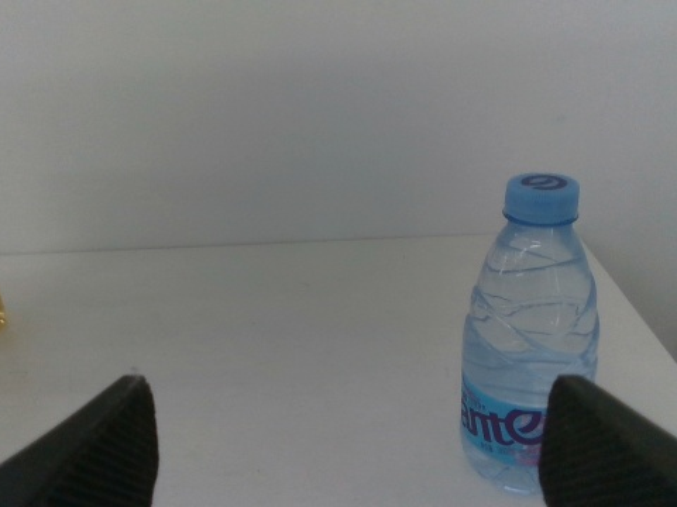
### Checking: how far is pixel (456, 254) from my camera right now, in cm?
60.9 cm

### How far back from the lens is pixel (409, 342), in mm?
473 mm

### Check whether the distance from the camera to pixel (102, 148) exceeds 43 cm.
Yep

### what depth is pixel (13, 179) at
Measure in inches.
24.5 in

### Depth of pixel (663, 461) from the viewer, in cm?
8.6 cm

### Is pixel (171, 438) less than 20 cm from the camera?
Nope

